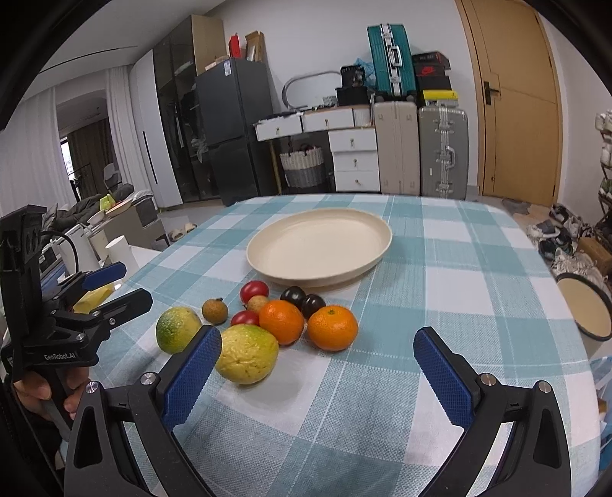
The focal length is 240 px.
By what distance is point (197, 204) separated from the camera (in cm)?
249.7

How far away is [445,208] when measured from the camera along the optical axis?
391 mm

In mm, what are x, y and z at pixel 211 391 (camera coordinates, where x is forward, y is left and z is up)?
(160, 88, -105)

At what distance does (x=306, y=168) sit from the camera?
1702 millimetres

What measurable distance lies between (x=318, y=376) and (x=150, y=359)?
18.5 centimetres

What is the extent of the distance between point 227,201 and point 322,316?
2.239m

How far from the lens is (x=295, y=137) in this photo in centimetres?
175.4

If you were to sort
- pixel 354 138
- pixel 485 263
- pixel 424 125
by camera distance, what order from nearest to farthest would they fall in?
pixel 485 263 → pixel 424 125 → pixel 354 138

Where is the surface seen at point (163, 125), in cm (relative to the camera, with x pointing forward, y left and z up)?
(196.0, 180.6, 163.7)

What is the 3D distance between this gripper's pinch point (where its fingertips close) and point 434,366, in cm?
6.7

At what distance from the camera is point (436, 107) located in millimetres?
1087

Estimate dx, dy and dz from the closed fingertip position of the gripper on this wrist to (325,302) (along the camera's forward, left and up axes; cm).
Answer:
(10.7, -0.8, -0.2)

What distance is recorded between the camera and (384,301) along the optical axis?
0.224m

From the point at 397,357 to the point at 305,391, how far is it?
0.076 metres

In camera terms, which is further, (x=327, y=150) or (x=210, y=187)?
(x=210, y=187)

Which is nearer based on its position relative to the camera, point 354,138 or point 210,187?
point 354,138

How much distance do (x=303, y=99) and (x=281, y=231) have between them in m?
1.913

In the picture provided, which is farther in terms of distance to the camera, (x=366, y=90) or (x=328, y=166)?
(x=328, y=166)

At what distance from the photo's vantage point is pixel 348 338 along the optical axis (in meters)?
0.171

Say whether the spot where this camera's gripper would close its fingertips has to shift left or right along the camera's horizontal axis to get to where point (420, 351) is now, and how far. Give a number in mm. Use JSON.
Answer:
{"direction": "right", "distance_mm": 48}

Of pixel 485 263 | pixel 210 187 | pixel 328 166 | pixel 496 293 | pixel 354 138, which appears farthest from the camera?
pixel 210 187

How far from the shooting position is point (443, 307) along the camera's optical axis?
0.200 meters

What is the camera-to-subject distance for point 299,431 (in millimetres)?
129

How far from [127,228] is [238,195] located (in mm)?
1241

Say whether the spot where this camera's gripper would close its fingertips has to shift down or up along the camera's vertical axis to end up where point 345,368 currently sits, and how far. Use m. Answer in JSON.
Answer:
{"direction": "down", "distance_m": 0.044}

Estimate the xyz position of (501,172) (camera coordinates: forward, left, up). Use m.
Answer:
(1.470, -1.625, 0.817)

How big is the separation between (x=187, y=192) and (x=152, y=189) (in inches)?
30.49
